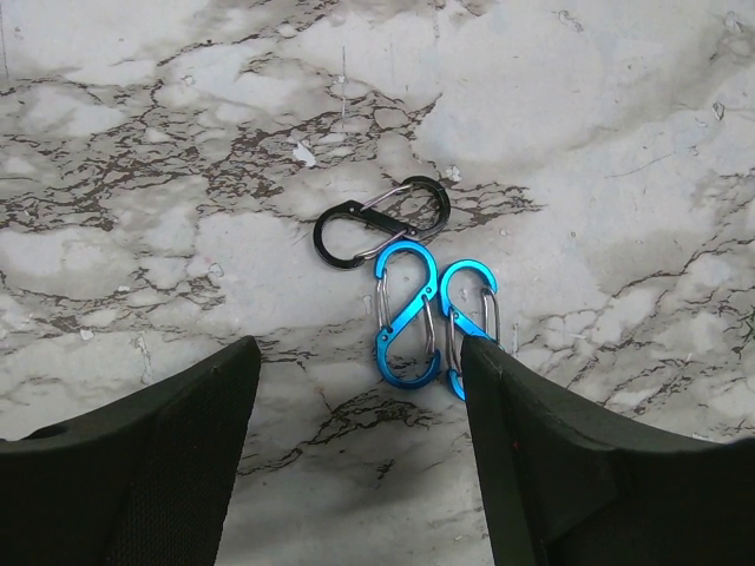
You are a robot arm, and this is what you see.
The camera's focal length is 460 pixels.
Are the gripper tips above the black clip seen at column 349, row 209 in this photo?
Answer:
no
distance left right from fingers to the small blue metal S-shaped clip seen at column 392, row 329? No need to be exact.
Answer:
1 centimeter right
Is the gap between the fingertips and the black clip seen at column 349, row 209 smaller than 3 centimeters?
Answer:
no
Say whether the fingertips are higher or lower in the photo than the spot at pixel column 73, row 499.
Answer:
higher
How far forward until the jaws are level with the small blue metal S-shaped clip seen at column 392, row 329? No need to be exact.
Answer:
1 centimeter
